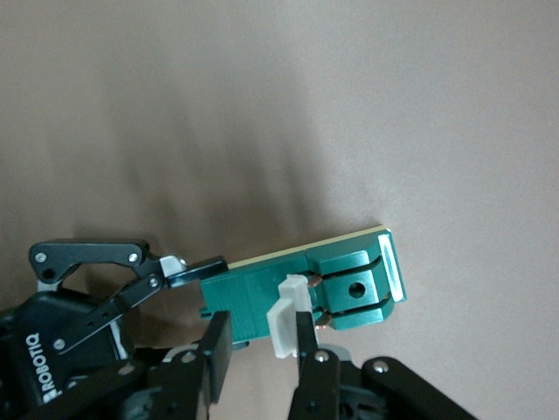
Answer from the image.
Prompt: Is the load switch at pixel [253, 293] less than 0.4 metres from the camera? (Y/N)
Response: Y

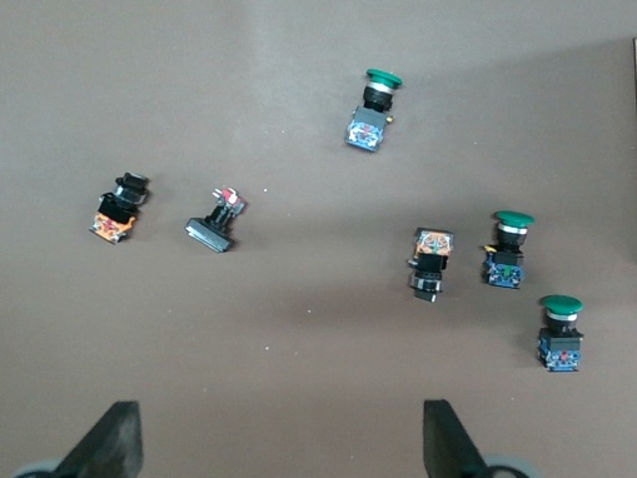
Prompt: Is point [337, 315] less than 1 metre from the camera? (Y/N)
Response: Y

